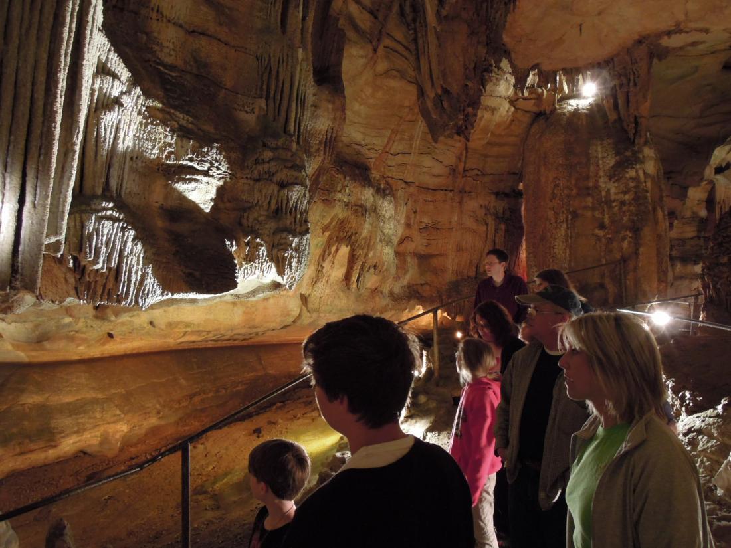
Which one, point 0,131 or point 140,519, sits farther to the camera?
point 140,519

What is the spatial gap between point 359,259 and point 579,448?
6.31m

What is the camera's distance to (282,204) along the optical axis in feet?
14.8

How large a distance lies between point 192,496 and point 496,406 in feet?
15.4

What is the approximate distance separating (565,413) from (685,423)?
126 inches

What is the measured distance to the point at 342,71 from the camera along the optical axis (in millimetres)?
6730

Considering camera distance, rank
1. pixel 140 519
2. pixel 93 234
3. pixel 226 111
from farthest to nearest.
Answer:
pixel 140 519
pixel 226 111
pixel 93 234

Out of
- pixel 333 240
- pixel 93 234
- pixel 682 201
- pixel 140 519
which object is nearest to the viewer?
pixel 93 234

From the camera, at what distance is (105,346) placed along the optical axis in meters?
6.60

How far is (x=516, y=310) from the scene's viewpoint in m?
3.89

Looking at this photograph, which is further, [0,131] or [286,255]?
[286,255]

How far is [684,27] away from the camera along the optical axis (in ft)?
23.8

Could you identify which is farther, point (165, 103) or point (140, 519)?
point (140, 519)

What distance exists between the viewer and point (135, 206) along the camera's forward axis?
378 centimetres

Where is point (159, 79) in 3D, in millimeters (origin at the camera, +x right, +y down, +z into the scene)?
(-1710, -1614, 3920)

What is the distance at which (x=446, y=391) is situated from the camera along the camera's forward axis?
5.75 m

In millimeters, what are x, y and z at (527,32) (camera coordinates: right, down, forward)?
(2534, -3787, 7406)

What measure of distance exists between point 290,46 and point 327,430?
5197mm

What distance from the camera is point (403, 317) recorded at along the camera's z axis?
9922 mm

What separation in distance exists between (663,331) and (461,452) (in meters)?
5.72

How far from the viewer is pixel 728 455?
141 inches

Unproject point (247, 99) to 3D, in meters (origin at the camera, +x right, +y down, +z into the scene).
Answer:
(-1.15, -1.70, 4.63)

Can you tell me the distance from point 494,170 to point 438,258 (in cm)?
213
